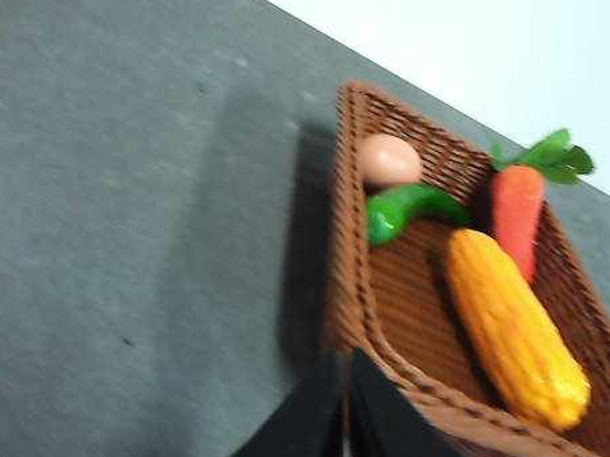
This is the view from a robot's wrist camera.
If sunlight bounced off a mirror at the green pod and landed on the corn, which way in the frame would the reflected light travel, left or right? right
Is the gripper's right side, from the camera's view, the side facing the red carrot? yes
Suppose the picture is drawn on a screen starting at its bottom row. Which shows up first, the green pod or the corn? the corn
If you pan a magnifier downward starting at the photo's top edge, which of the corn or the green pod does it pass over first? the green pod
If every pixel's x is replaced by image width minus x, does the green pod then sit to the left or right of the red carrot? right
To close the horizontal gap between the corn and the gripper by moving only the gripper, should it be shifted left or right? right
